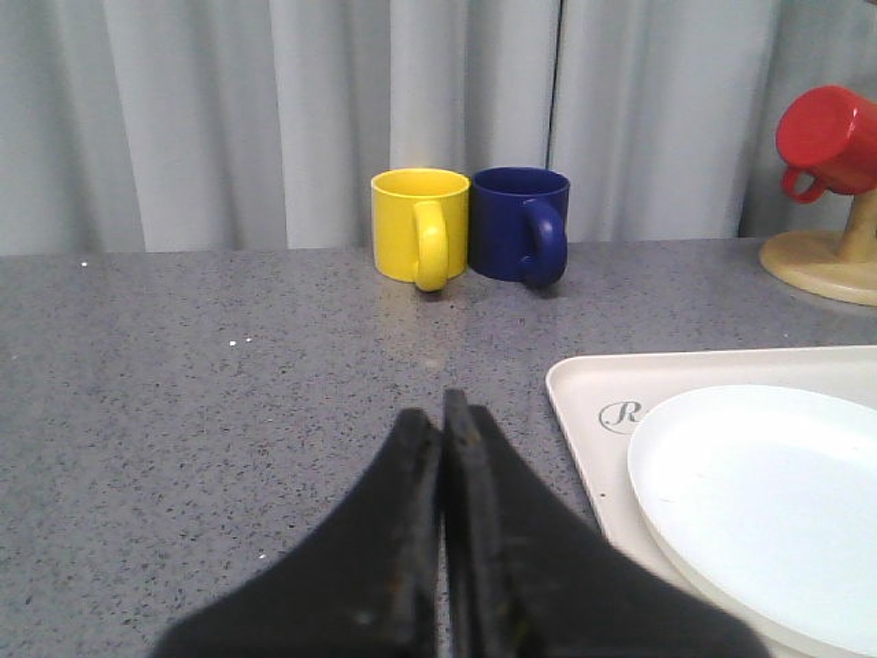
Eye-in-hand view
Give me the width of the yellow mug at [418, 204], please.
8.4 cm.
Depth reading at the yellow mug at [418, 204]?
56.5 cm.
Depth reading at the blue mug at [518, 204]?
56.8 cm.
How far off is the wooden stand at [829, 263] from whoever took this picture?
61.5 cm.
